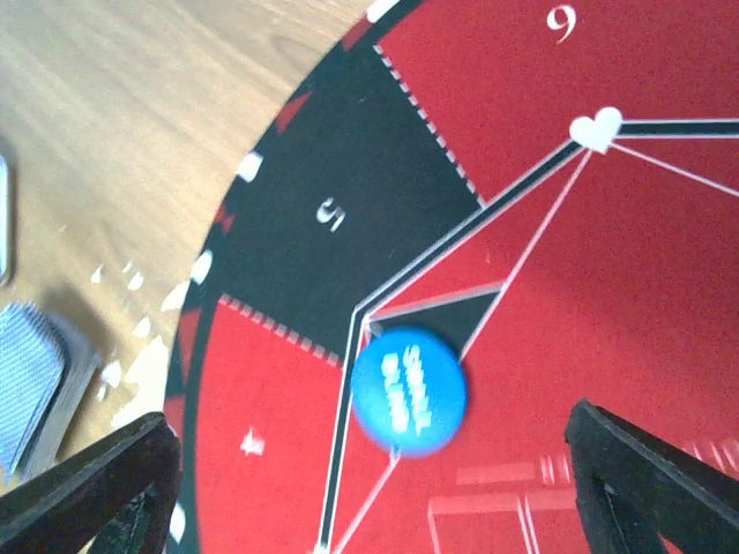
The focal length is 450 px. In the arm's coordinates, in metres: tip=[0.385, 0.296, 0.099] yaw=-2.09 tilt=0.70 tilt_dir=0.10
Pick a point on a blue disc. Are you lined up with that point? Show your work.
Blue disc: pixel (409, 387)
Spot straight below the gripper: (470, 384)
Gap right in the image ~ -0.023 m
Gap up in the image ~ -0.002 m
Image right, in the arm's axes = (cos(yaw), sin(yaw)) = (cos(-2.09), sin(-2.09)) = (-0.496, -0.868)
Image up, in the arm's axes = (-sin(yaw), cos(yaw)) = (0.868, -0.496)
Move = gap right * image right + gap up * image up = -0.023 * (-0.496, -0.868) + (-0.002) * (0.868, -0.496) = (0.010, 0.021) m
Goal = tip + move = (0.385, 0.296) + (0.010, 0.021) = (0.395, 0.317) m
Distance to move = sqrt(0.010**2 + 0.021**2) = 0.023 m
Lined up (within 0.02 m)? 0.023 >= 0.02, so no
